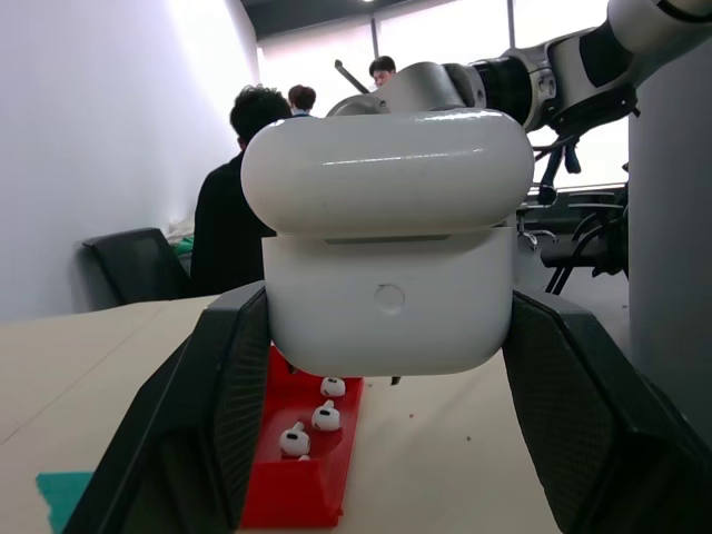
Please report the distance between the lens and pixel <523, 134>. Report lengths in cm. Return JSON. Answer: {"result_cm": 8}
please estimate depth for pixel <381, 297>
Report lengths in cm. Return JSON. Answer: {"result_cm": 9}
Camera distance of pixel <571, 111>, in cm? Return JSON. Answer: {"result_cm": 32}
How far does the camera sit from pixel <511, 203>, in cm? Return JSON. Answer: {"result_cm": 8}
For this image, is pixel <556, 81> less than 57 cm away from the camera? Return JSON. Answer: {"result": true}
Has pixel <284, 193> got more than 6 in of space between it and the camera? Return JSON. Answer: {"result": false}
